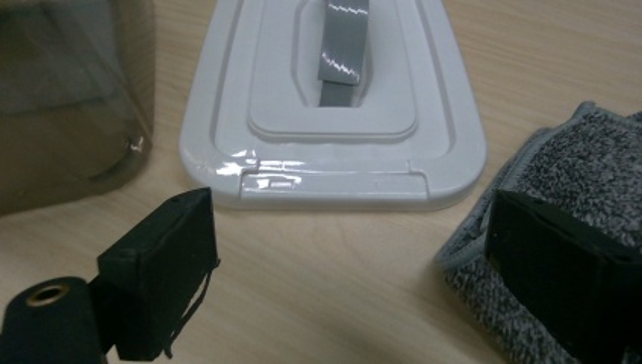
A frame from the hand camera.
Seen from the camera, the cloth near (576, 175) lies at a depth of 143 mm.
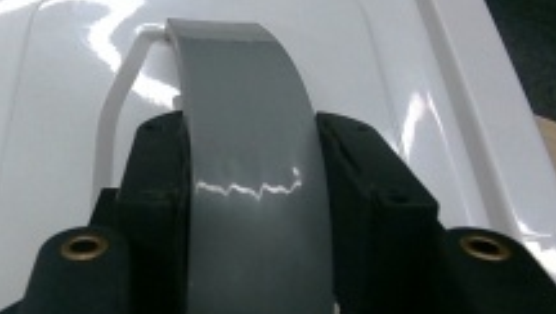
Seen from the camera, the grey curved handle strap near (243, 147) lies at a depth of 94 mm.
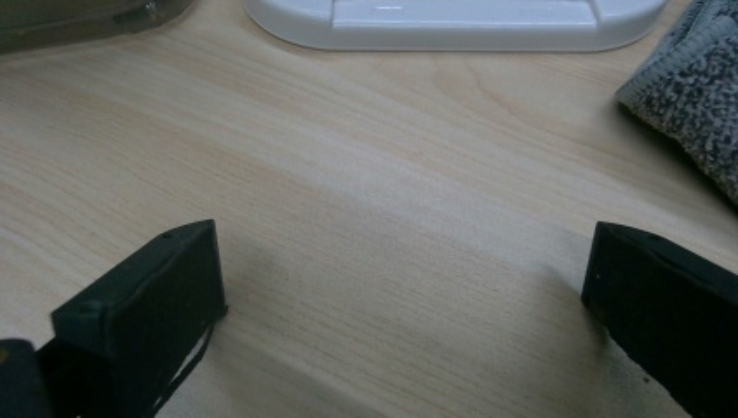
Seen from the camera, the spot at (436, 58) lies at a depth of 138 mm.
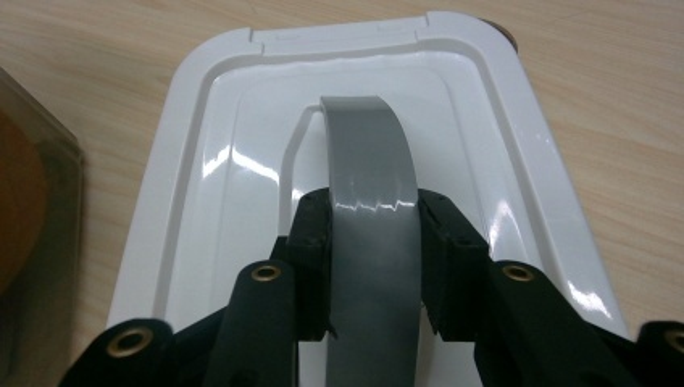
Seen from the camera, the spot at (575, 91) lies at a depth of 187 mm.
